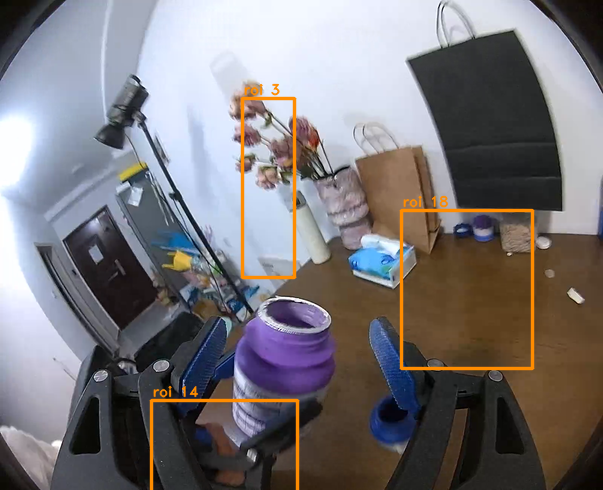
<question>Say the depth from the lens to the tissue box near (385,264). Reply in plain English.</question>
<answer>From the lens, the tissue box near (385,264) is about 18.6 inches away.</answer>
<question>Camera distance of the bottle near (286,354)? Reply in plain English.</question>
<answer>The distance between the camera and the bottle near (286,354) comes out to 4.6 inches.</answer>
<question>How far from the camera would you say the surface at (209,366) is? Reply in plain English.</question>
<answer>The camera is separated from the surface at (209,366) by 3.3 inches.</answer>
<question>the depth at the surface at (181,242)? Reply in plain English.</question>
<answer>From the lens, the surface at (181,242) is about 90.0 inches away.</answer>
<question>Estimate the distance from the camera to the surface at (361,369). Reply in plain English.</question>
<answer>In camera coordinates, the surface at (361,369) has a depth of 13.5 inches.</answer>
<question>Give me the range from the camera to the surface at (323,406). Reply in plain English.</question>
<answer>From the viewpoint of this photo, the surface at (323,406) is 12.3 inches away.</answer>
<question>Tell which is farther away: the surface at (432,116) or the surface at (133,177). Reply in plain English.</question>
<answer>Of the surface at (432,116) and the surface at (133,177), the more remote from the camera is the surface at (133,177).</answer>
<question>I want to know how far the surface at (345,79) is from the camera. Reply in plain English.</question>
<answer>From the lens, the surface at (345,79) is about 18.5 inches away.</answer>
